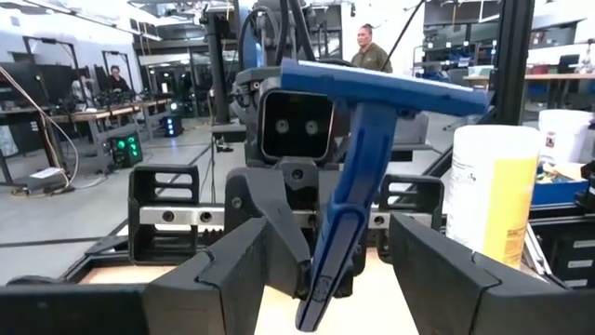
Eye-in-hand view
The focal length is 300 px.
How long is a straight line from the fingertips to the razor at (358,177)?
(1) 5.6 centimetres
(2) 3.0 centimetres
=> (2) 3.0 centimetres
